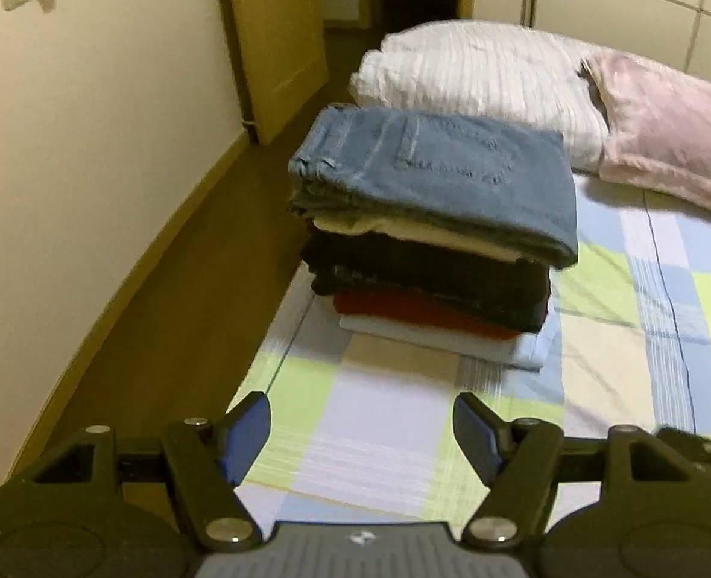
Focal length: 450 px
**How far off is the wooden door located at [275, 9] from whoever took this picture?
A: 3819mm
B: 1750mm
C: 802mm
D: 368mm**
B

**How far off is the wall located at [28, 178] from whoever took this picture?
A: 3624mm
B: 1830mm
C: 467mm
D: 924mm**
D

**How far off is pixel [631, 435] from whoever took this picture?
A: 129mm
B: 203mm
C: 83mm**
C

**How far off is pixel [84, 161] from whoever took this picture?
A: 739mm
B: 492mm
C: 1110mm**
C

